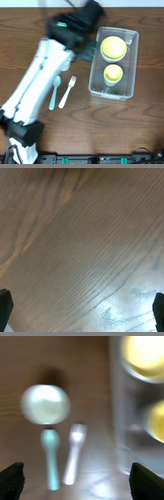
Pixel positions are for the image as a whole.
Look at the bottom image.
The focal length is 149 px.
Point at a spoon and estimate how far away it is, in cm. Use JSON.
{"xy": [49, 459], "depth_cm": 37.8}
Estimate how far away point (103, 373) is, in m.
0.35
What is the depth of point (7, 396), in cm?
37.6
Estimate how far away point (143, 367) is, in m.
0.30
